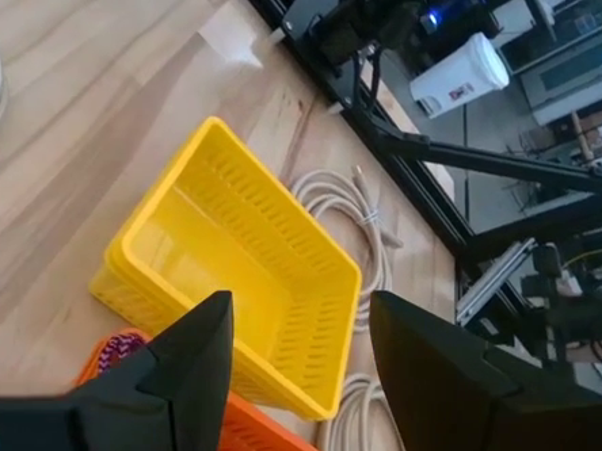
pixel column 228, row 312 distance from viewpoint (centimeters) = 9.3
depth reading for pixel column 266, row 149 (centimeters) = 40.7
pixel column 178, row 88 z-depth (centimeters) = 34.5
